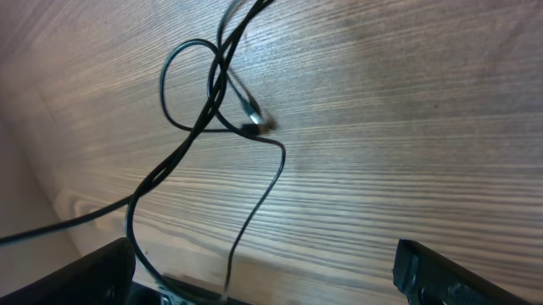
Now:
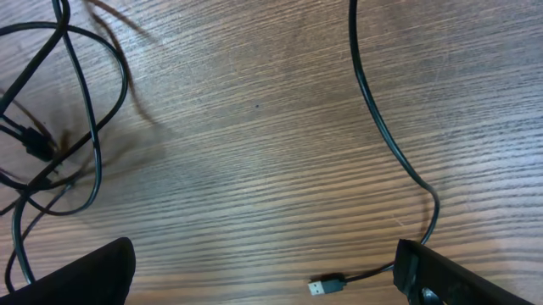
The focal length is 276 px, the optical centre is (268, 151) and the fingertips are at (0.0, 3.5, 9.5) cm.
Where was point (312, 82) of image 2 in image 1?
[506, 91]
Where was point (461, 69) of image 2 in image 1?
out of view
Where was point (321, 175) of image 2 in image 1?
[483, 185]
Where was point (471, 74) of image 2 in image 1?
out of view
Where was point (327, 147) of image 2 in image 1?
[502, 158]
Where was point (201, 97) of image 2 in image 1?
[382, 91]
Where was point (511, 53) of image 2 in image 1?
out of view
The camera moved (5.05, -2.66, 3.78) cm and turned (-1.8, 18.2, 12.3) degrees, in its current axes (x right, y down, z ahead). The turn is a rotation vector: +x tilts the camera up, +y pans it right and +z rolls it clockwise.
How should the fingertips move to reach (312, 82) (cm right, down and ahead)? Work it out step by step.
Match in image 1: (506, 91)
Lens distortion: small
Without the rotation = (506, 91) rotated by (1.8, -18.2, -12.3) degrees = (370, 60)
Parallax in x = 370 - 312 = 58 px
Pixels from centre = 370 - 268 = 102 px
Depth = (focal length * move right - pixels from centre * move ahead) / parallax = (276 * 5.05 - 102 * 3.78) / 58 = (1393.8 - 385.56) / 58 = 1008.24 / 58 = 17.4 cm
Right of the camera = (x - centre x) * depth / focal length = (312 - 268) * 17.4 / 276 = 2.8 cm
Down from the camera = (y - centre y) * depth / focal length = (82 - 151) * 17.4 / 276 = -4.3 cm
From the fingertips = (right, down, depth) - fingertips = (2.8, -4.3, 17.4) - (0.0, 3.5, 9.5) = (2.8, -7.8, 7.9) cm
Is that point where the fingertips would close? no
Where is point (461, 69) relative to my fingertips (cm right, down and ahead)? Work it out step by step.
Match in image 1: out of view, so can't triangulate
Depth: about 15.4 cm
Right of the camera = (x - centre x) * depth / focal length = (461 - 268) * 15.4 / 276 = 10.8 cm
Down from the camera = (y - centre y) * depth / focal length = (69 - 151) * 15.4 / 276 = -4.6 cm
From the fingertips = (right, down, depth) - fingertips = (10.8, -4.6, 15.4) - (0.0, 3.5, 9.5) = (10.8, -8.1, 5.9) cm
Is that point where the fingertips would close? no
